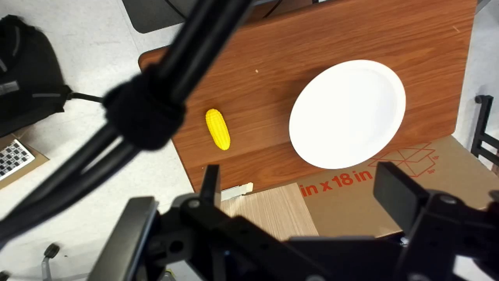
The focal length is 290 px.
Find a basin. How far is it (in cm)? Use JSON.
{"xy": [347, 117], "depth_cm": 57.6}
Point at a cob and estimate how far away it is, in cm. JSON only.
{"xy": [218, 129], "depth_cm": 52.4}
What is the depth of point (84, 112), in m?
1.273
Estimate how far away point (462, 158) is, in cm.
61.9
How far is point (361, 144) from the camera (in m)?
0.581
